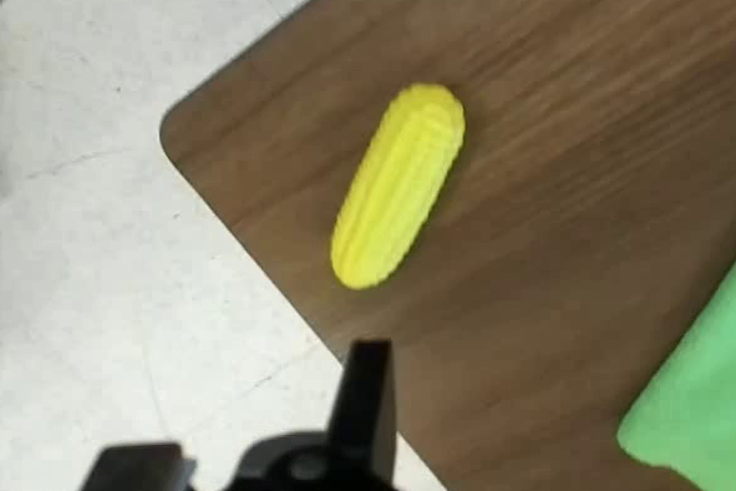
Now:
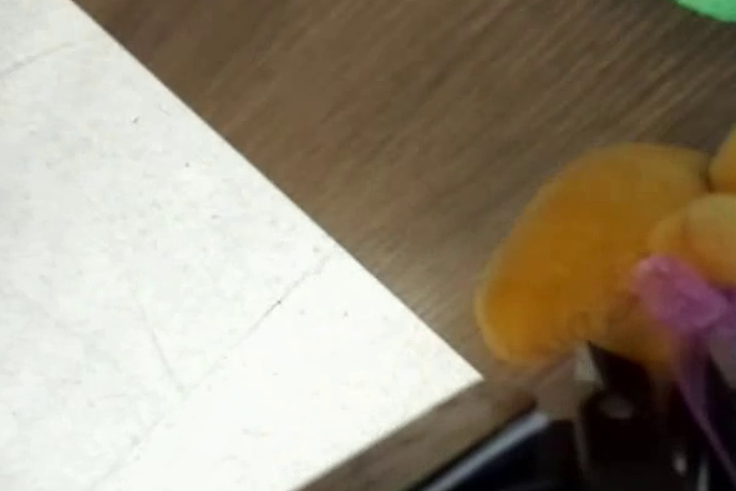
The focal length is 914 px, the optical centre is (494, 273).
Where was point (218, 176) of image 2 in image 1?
[237, 270]
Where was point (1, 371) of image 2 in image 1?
[10, 403]
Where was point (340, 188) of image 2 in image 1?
[429, 440]
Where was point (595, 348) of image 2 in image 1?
moved
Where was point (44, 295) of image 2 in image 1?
[63, 344]
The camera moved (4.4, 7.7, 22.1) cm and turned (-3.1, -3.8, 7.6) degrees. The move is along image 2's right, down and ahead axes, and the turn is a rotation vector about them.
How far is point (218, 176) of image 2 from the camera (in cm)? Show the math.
In image 1: (237, 270)
Lens distortion: small
Corrected for the turn = (237, 270) rotated by (3.1, 3.8, -7.6) degrees = (300, 251)
Shift in x = 300 - 218 = 82 px
Pixels from centre = 300 - 494 = -194 px
Depth = (focal length * move right - pixels from centre * move ahead) / shift = (914 * 4.4 - (-194) * 22.1) / 82 = (4021.6 - (-4287.4)) / 82 = 8309 / 82 = 101.3 cm
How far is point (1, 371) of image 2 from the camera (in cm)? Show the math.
In image 1: (10, 403)
Lens distortion: small
Corrected for the turn = (10, 403) rotated by (3.1, 3.8, -7.6) degrees = (105, 406)
Shift in x = 105 - 1 = 104 px
Pixels from centre = 105 - 494 = -389 px
Depth = (focal length * move right - pixels from centre * move ahead) / shift = (914 * 4.4 - (-389) * 22.1) / 104 = (4021.6 - (-8596.9)) / 104 = 12618.5 / 104 = 121.3 cm
